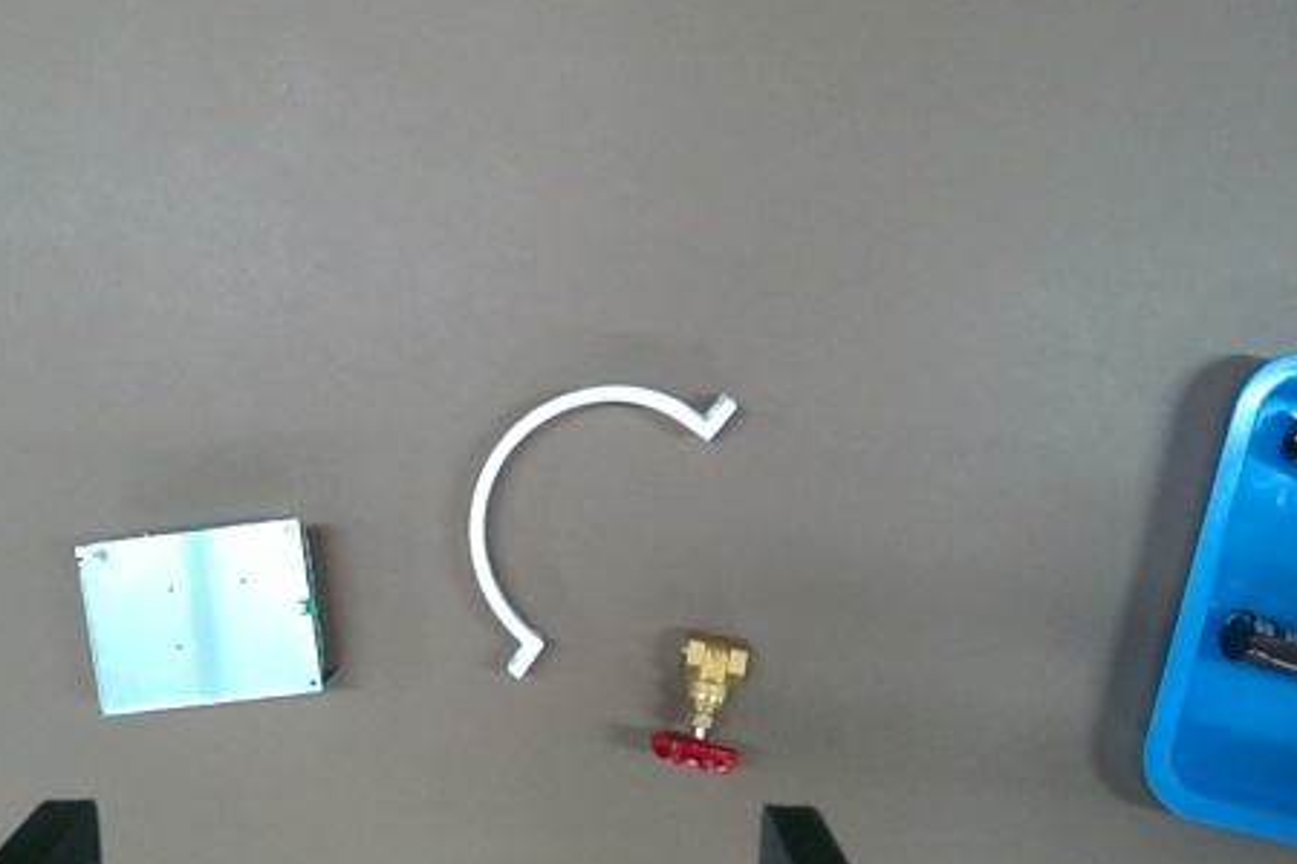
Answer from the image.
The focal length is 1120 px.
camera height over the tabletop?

It's 25.6 inches up.

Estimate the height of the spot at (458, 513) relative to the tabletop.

Its height is 0.0 inches.

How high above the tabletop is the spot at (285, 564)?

Its height is 1.4 inches.

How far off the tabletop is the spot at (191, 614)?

It's 1.4 inches up.

